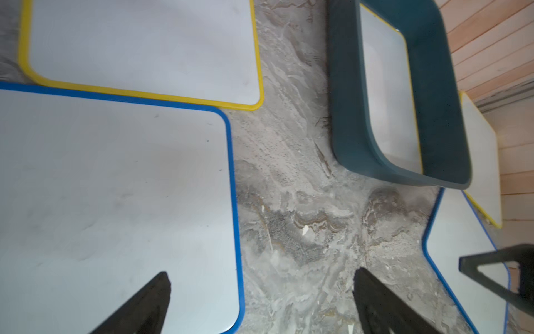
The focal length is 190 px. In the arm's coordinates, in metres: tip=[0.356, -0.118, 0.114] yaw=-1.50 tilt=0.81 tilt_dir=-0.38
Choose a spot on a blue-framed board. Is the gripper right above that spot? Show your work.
Blue-framed board: at (116, 188)
Where the gripper would land: (219, 250)
Gap right in the image ≈ -0.090 m
Gap up in the image ≈ 0.051 m
Image right, in the arm's axes = (cos(yaw), sin(yaw)) = (cos(-1.50), sin(-1.50)) = (0.071, -0.997)
Image up, in the arm's axes = (-sin(yaw), cos(yaw)) = (0.997, 0.071)
Move = gap right · image right + gap up · image up = -0.090 · (0.071, -0.997) + 0.051 · (0.997, 0.071) = (0.044, 0.093) m
New position = tip + move = (0.356, -0.118) + (0.044, 0.093) = (0.400, -0.025) m
Length of the move = √(0.044² + 0.093²) = 0.103 m
Lined up (within 0.02 m)? 0.103 ≥ 0.02, so no
